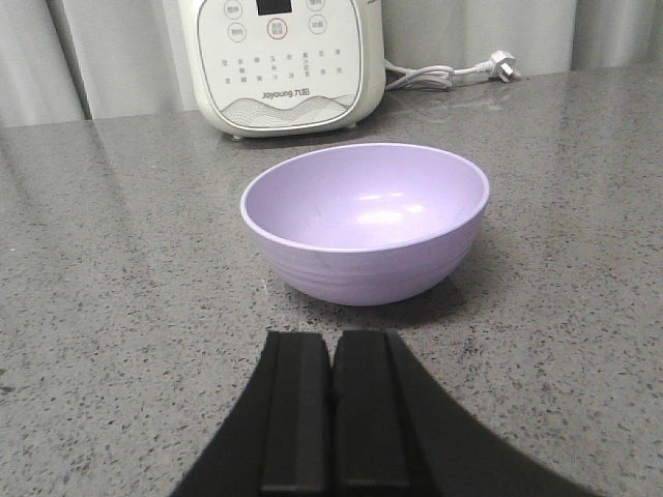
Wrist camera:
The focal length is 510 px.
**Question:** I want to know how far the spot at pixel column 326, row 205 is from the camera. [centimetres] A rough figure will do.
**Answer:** 33 cm

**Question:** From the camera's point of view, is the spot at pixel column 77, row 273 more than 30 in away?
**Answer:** no

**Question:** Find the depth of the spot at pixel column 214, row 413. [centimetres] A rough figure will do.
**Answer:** 23 cm

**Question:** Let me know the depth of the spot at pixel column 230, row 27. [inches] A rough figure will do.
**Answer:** 18 in

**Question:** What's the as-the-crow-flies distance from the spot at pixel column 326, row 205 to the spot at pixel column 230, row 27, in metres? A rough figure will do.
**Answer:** 0.23 m

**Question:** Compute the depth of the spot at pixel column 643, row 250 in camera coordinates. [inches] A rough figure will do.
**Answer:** 12 in

